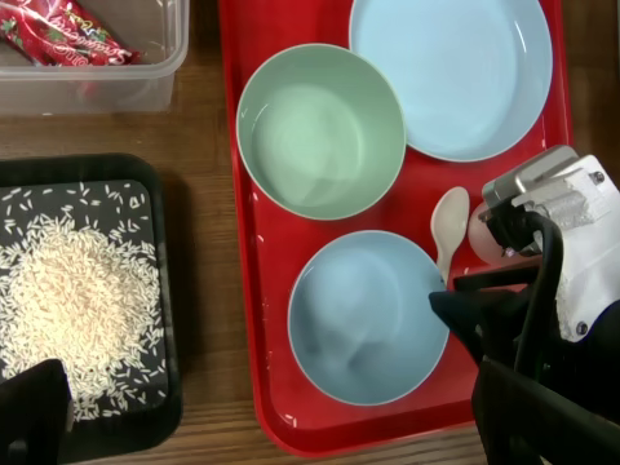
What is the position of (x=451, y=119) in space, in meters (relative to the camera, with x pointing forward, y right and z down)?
(0.363, 0.118, -0.095)

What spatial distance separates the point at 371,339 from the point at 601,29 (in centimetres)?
36.9

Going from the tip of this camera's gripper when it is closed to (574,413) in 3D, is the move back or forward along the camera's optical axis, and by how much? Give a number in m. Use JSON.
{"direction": "back", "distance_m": 0.023}

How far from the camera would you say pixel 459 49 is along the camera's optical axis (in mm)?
367

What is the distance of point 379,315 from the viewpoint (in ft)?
1.105

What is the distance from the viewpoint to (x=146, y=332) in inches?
11.33

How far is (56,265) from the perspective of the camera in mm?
265

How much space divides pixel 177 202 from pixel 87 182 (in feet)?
0.206

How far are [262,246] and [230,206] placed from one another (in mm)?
39

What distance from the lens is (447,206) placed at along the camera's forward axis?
1.172 feet

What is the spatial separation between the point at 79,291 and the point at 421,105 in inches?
11.74

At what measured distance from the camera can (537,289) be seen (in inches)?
7.24

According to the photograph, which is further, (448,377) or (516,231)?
(448,377)

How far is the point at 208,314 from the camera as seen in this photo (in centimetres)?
30.4

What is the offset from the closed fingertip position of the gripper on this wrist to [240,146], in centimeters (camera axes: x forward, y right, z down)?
(17.3, -3.6, -8.9)

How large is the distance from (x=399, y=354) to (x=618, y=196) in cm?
18.4

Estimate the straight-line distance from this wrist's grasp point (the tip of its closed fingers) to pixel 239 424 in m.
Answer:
0.245

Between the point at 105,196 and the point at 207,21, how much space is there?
0.152 m

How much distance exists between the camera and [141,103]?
0.875 ft

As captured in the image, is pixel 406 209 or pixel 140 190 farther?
pixel 406 209

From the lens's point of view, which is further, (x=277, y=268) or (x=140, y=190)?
(x=277, y=268)

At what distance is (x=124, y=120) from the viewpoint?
290 mm

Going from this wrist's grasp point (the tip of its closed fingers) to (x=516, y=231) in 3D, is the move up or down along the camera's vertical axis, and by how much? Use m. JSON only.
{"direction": "up", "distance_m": 0.034}

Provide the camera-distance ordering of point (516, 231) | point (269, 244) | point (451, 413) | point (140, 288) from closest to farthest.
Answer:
1. point (516, 231)
2. point (140, 288)
3. point (269, 244)
4. point (451, 413)

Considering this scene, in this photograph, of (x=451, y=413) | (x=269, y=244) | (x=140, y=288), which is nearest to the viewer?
(x=140, y=288)

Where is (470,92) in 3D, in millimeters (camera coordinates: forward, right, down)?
(369, 136, -120)

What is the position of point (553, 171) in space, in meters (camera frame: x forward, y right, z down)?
(0.193, 0.107, -0.027)
